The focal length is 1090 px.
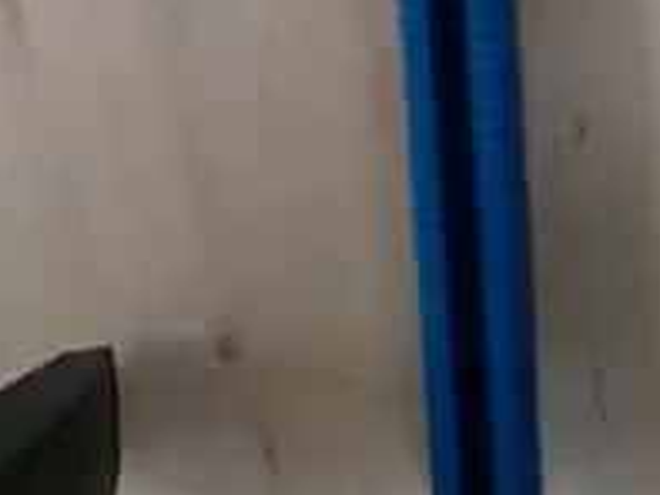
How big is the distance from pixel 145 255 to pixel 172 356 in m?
0.010

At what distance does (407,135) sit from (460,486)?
0.110ft

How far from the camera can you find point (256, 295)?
0.341 ft

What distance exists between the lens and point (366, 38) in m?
0.101

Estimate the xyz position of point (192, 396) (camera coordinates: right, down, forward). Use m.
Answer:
(-0.013, 0.014, 0.105)

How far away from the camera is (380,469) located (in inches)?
4.22

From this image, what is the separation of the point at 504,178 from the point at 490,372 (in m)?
0.018

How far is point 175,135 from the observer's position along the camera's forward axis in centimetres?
10.1

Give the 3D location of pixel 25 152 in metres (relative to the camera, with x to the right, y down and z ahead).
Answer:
(-0.029, -0.009, 0.101)

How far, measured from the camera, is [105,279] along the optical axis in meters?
0.103

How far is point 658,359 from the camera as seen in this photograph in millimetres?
106

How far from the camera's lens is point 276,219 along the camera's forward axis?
10.3 centimetres

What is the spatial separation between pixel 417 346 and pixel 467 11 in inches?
1.26

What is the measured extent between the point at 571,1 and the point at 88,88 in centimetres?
4.6

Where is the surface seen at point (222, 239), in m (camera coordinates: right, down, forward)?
(-0.010, -0.001, 0.103)

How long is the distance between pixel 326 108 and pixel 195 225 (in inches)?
0.65

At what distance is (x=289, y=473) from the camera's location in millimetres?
107

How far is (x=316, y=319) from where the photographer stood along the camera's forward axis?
0.105 m
